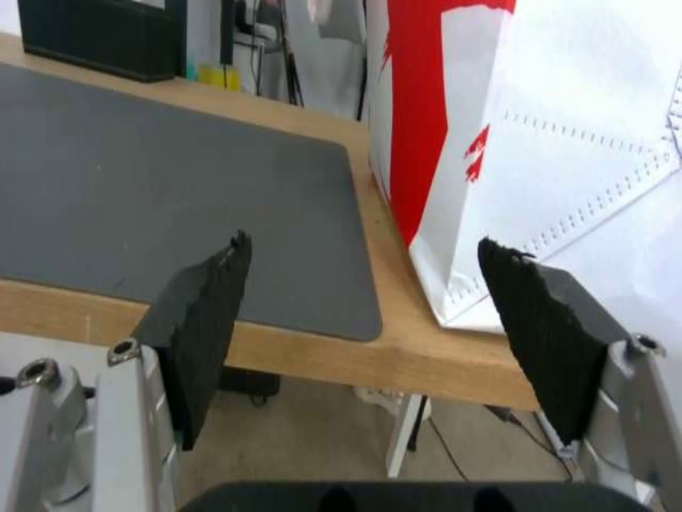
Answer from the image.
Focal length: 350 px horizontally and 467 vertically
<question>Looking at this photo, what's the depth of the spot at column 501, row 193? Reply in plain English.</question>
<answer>The estimated depth of the spot at column 501, row 193 from the camera is 18.4 centimeters.</answer>
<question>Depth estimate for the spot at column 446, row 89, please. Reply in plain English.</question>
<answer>Seen from the camera, the spot at column 446, row 89 lies at a depth of 19.2 centimeters.</answer>
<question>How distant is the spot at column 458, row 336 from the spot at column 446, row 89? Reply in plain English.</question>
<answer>The straight-line distance between the spot at column 446, row 89 and the spot at column 458, row 336 is 10.5 centimeters.</answer>
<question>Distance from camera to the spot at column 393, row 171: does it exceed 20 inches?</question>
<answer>no</answer>
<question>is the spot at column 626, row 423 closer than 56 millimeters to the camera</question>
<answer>no</answer>
